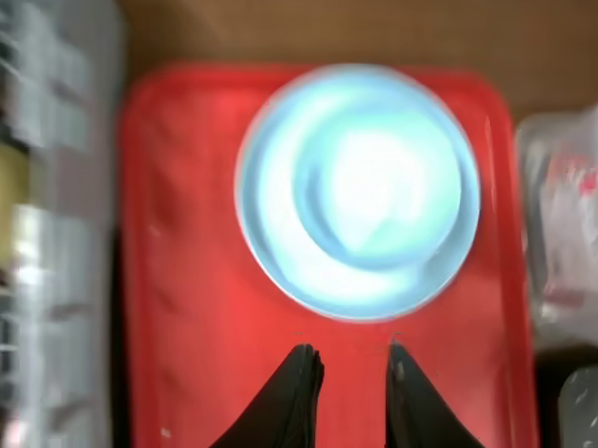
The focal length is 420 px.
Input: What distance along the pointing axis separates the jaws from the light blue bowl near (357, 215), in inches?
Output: 8.3 in.
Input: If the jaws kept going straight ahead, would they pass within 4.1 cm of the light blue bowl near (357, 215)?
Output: no
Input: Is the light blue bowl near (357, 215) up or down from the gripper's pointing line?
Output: Down.
